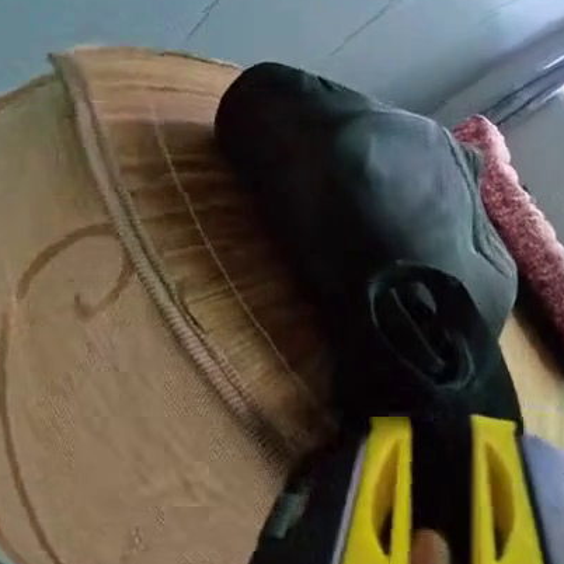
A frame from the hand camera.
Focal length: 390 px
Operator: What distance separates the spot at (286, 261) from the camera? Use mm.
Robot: 304 mm
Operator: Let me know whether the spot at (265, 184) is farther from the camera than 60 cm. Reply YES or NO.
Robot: NO
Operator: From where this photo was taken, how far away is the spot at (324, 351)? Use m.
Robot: 0.270 m
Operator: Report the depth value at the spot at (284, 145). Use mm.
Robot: 284 mm
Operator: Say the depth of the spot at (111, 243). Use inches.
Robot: 9.3 in
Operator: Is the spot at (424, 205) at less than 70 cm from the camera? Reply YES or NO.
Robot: YES
